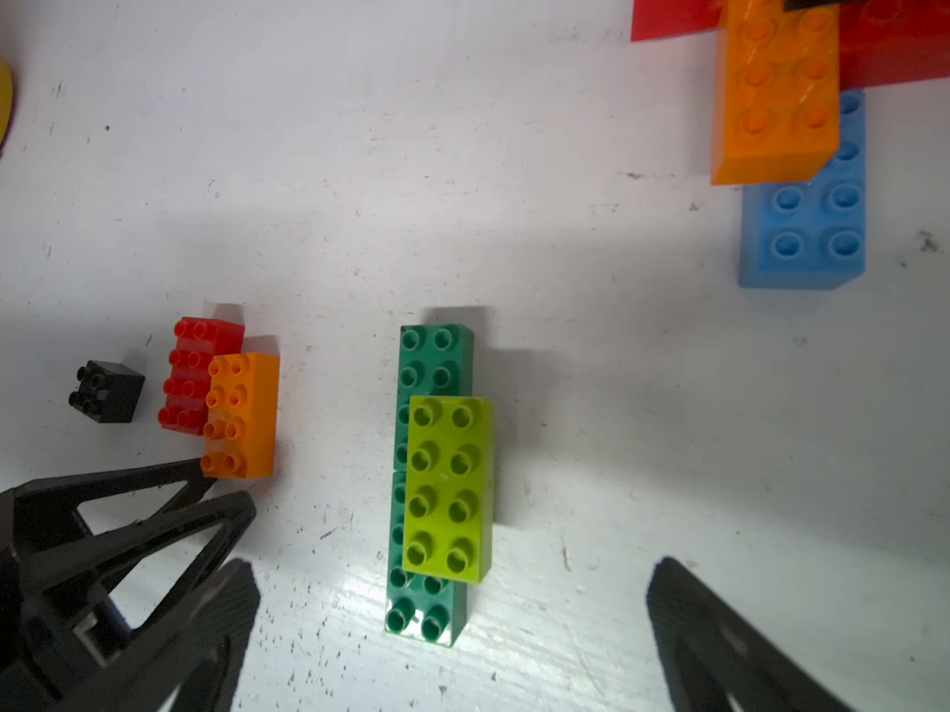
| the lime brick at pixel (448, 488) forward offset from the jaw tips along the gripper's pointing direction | 54 millimetres |
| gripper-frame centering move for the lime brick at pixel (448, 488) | 2 millimetres left and 25 millimetres down |
